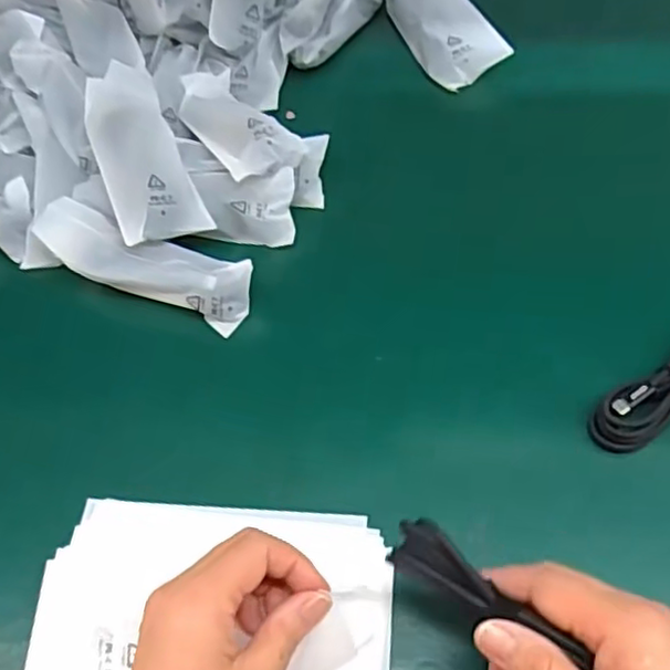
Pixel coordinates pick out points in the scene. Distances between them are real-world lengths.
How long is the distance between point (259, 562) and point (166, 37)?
1.442 feet

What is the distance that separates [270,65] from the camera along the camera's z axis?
55.9 centimetres

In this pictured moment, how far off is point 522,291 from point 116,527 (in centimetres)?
33.5

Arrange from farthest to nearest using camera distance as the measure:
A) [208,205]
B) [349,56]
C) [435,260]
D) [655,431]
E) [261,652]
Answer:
[349,56] → [435,260] → [208,205] → [655,431] → [261,652]

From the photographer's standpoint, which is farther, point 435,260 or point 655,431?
point 435,260

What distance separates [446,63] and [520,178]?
0.108 metres

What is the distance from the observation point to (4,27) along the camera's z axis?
50.4 cm

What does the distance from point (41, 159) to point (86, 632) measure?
1.080 feet

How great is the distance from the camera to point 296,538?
0.380m

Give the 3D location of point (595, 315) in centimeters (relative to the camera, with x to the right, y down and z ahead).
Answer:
(20.0, -1.5, 54.2)

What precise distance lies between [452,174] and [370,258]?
0.094 m

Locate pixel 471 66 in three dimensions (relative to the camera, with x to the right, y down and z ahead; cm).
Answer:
(10.6, -20.9, 54.8)

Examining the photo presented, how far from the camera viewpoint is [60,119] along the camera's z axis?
51.4 centimetres

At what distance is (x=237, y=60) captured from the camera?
56.9 cm

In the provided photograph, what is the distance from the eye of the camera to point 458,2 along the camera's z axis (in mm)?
563

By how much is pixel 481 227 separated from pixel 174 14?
290 mm

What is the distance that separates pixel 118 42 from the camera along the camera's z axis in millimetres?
538

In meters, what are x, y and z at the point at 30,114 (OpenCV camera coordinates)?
(-0.227, -0.164, 0.525)

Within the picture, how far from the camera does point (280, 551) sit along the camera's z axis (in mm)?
326

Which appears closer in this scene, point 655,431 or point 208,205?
point 655,431

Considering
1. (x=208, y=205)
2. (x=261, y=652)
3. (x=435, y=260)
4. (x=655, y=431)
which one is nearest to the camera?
(x=261, y=652)

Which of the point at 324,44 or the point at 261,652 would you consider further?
the point at 324,44

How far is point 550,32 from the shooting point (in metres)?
0.594
